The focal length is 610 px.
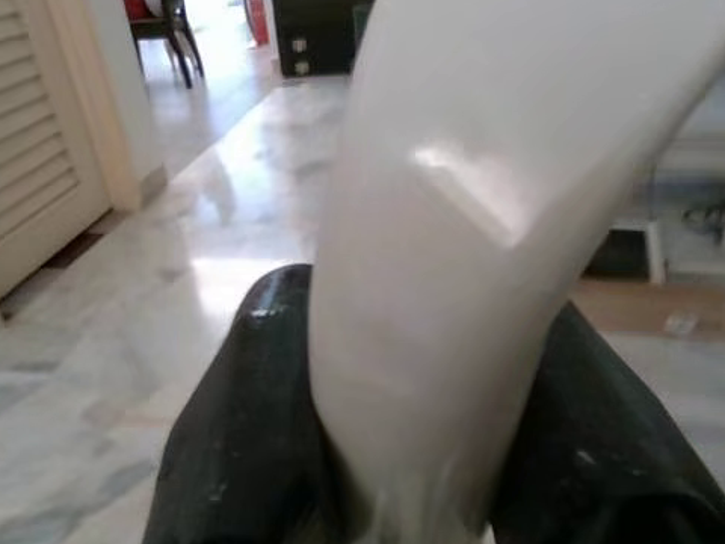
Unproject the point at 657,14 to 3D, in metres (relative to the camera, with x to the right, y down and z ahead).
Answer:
(0.033, -0.028, 0.072)

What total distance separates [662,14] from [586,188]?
0.80 inches

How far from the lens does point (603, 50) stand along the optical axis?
7.5 cm

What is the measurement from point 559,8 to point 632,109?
0.049ft

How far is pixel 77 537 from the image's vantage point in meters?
0.97

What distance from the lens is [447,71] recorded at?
0.09m

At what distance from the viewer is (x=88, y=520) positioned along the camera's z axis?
990mm

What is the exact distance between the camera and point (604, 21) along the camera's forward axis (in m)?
0.07

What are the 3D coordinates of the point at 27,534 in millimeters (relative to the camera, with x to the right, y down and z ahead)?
(-562, 440, 976)

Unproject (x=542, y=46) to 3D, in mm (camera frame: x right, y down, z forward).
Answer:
(22, -28, 78)

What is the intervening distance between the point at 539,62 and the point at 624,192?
0.069 feet

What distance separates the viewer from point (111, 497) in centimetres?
102.9

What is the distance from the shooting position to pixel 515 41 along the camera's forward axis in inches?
3.13

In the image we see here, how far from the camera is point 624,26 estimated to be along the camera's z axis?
2.90 inches

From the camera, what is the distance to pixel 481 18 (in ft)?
0.27
